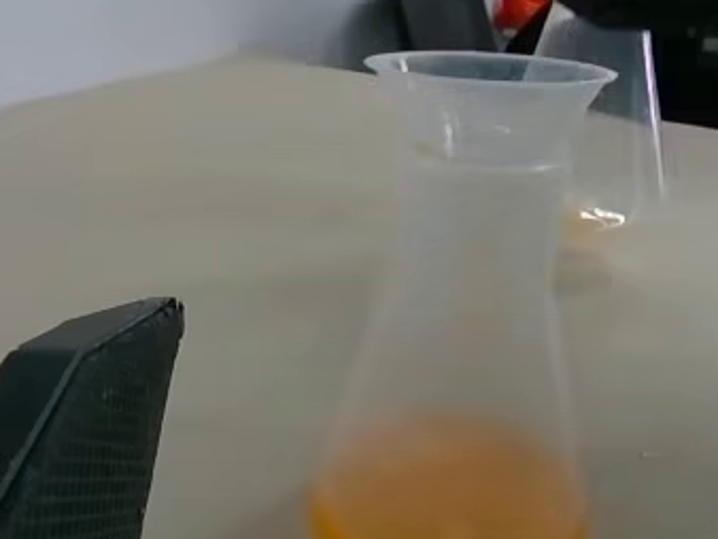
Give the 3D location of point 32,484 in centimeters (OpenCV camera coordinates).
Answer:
(-2.5, 1.6, 6.4)

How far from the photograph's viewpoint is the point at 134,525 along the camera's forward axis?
8.7 cm

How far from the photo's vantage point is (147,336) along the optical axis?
91 mm

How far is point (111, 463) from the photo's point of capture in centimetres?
7.9

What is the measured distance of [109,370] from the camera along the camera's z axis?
0.08 meters

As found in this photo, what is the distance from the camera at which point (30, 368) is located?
0.243ft

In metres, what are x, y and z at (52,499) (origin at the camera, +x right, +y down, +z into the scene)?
(-0.024, 0.018, 0.067)

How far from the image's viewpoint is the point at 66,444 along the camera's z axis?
0.07m

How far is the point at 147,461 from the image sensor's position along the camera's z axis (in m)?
0.09

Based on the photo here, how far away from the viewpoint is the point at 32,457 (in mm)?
65

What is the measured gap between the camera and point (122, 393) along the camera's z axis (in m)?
0.08
